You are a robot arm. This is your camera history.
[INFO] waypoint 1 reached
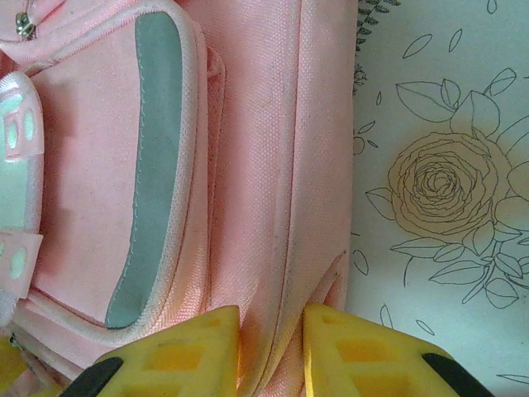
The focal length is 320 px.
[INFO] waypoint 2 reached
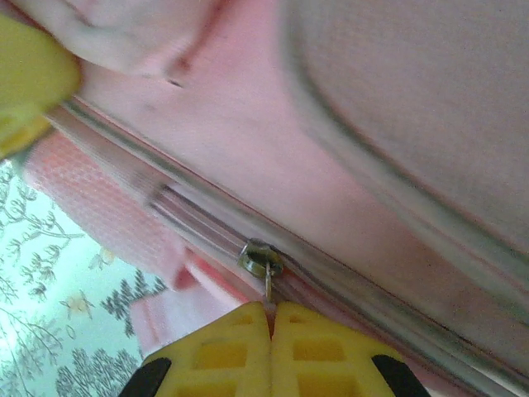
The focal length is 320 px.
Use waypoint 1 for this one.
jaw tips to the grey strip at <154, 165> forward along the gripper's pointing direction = 30 millimeters
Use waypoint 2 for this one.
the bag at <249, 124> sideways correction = 6 millimeters to the left
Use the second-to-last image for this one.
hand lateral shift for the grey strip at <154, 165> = 38 millimeters to the left
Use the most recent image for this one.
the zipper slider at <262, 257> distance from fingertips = 18 millimeters
